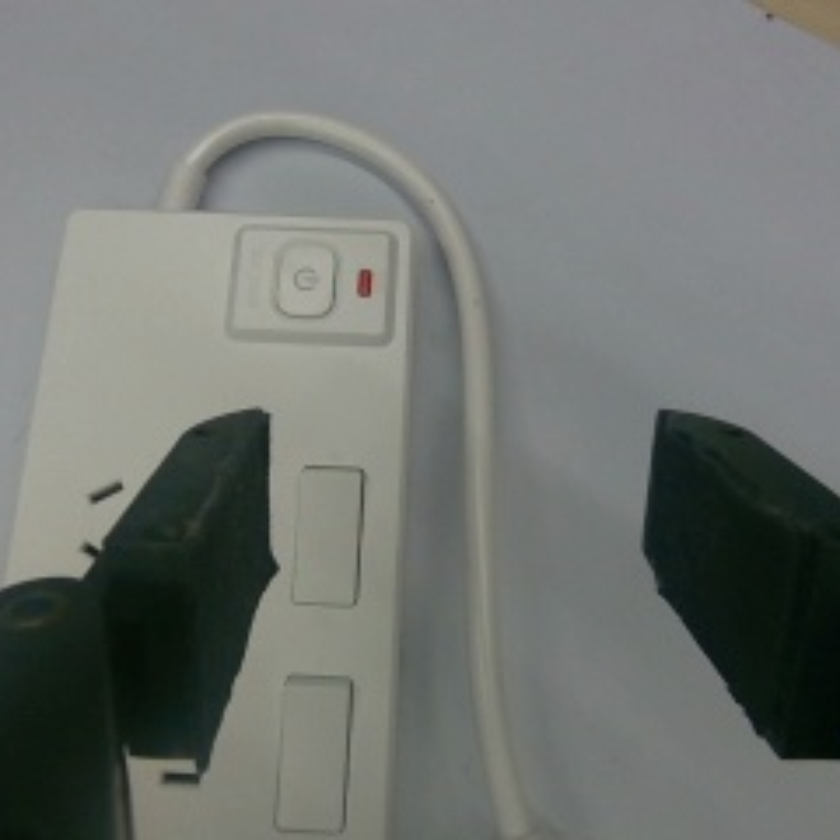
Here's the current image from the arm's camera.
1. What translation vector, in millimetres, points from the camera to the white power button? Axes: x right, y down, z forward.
-20, -38, 181
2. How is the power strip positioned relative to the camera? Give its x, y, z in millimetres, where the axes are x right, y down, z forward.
-38, -25, 177
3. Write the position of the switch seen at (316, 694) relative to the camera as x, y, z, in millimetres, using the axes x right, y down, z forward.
-15, 56, 154
